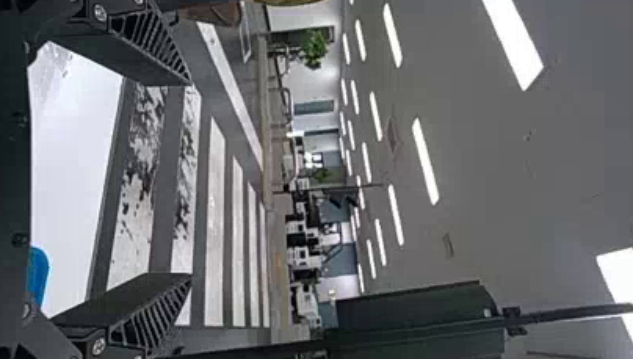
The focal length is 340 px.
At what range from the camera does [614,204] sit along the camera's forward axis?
1871mm

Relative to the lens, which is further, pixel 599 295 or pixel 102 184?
pixel 599 295

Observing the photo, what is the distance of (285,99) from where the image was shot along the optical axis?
8440 mm

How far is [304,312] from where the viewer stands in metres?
8.97

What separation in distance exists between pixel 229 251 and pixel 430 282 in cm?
304.0

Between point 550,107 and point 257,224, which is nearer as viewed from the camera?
point 550,107

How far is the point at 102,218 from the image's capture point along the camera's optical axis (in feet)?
5.86

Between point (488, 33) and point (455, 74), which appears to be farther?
point (455, 74)

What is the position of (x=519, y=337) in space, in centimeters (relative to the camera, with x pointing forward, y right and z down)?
(284.7, 170.6, 133.1)

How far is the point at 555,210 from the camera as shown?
2.34m

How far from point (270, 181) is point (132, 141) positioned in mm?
5067

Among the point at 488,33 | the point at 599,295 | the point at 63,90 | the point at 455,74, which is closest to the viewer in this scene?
the point at 63,90

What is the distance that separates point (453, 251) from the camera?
165.25 inches

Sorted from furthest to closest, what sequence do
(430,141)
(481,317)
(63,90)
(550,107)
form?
(430,141)
(550,107)
(481,317)
(63,90)

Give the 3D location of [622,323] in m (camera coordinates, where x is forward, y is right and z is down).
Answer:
(1.870, 1.682, 0.793)

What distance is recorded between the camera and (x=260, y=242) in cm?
612.8

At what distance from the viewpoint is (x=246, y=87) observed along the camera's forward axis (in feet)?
21.49

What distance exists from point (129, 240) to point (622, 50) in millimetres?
2908

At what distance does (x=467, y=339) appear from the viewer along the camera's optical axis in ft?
4.90

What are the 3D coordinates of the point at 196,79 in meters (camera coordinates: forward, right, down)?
(3.563, -1.261, -1.058)

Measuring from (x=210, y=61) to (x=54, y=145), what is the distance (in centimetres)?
403.8

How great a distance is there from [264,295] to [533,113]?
4930 mm

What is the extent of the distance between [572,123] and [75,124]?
256.5 centimetres
